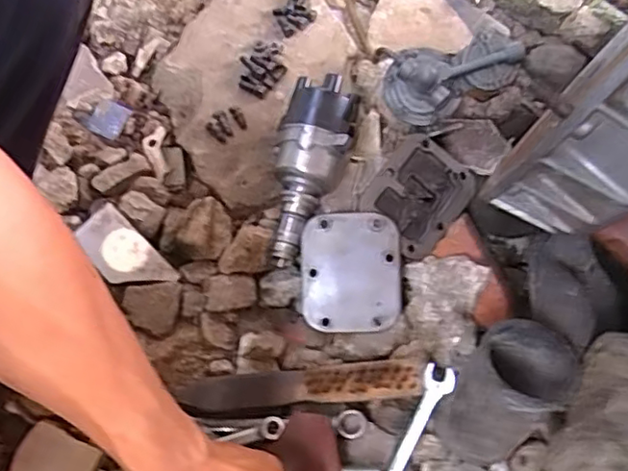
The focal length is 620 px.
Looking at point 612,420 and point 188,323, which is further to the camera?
point 188,323

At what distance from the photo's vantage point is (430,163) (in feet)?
2.075

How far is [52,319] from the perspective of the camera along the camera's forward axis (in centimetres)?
28.3

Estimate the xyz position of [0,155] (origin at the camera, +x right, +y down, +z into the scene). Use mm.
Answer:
(-133, -34, 263)

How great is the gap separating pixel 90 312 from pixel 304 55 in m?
0.461

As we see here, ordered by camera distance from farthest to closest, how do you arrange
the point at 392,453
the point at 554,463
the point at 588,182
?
the point at 392,453, the point at 554,463, the point at 588,182

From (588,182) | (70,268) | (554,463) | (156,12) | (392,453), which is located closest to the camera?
(70,268)

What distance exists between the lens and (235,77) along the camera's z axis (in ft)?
2.198

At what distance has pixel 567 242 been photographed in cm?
58.0

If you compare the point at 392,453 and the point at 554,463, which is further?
the point at 392,453

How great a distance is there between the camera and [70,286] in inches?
11.22

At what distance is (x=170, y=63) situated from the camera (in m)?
0.684

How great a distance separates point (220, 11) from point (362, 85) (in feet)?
0.611

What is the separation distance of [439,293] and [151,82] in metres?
0.387

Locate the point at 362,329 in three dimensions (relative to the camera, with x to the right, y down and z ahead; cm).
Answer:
(4.5, 8.9, 58.6)

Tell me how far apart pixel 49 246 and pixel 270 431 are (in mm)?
322

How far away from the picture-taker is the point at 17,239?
0.260 m

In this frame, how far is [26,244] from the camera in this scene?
0.865ft

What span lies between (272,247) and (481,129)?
26.1 centimetres

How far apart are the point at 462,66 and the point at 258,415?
382 mm

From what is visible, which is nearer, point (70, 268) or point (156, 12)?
point (70, 268)

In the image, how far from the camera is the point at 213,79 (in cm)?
67.1

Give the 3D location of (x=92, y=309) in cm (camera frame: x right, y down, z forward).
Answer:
(-10.9, 3.6, 30.5)
